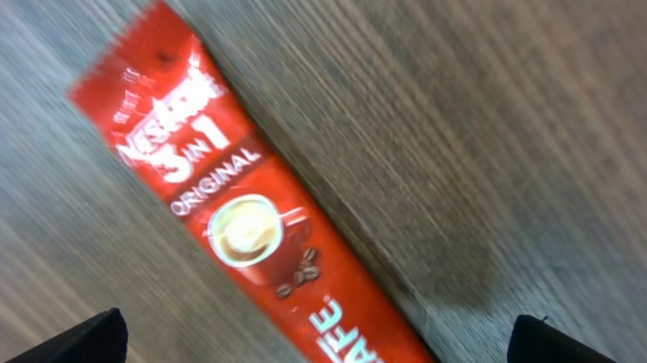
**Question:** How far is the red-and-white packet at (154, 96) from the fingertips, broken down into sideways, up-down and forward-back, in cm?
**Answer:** Left 4.0 cm, up 5.1 cm and forward 2.6 cm.

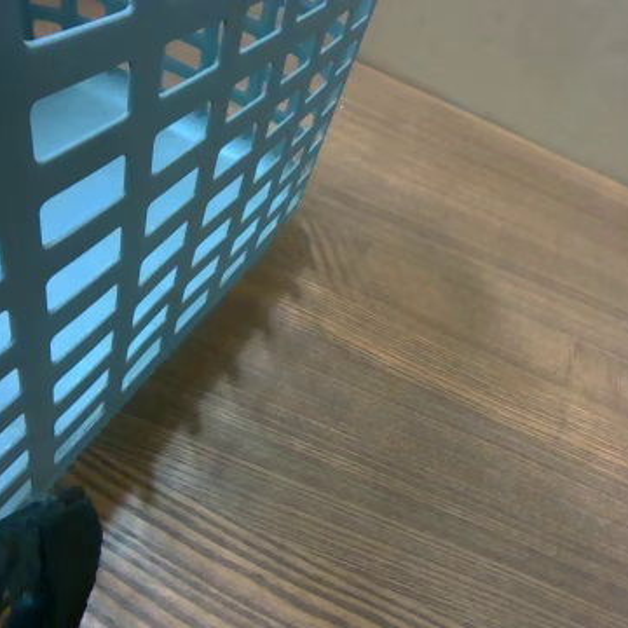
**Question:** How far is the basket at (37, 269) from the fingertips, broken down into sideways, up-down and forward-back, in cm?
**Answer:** Left 7.6 cm, up 2.8 cm and forward 4.3 cm.

